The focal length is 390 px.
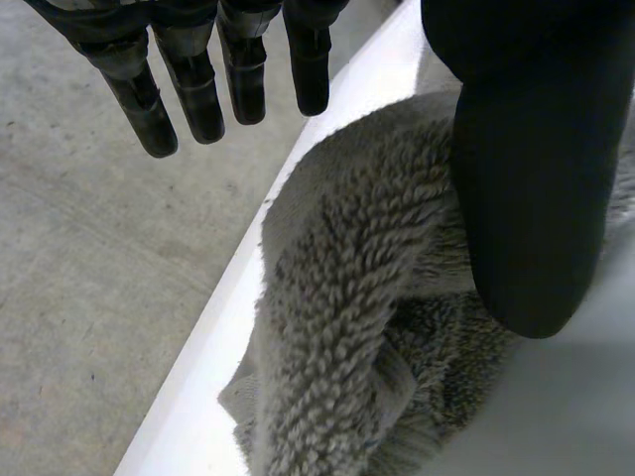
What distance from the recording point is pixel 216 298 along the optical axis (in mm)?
667

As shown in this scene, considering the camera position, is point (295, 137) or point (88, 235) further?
point (295, 137)

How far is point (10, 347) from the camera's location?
55.4cm

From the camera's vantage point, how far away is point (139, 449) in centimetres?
53.2

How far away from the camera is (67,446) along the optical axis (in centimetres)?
55.6

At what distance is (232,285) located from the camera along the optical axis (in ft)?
2.046

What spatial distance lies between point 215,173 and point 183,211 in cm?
11.3

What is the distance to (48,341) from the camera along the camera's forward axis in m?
0.578

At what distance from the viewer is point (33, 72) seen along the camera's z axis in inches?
26.41

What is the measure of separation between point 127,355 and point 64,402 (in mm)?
101

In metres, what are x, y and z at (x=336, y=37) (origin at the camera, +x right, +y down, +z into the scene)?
(0.054, -0.597, 1.131)

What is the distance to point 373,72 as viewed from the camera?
642mm

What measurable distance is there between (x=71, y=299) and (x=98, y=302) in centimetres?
3.8

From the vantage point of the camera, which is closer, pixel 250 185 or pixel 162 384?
pixel 162 384

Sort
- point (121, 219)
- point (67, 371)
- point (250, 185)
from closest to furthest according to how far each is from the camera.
point (67, 371), point (121, 219), point (250, 185)

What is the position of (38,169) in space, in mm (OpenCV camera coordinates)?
(-461, -119, 635)

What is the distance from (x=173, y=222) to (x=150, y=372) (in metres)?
0.267
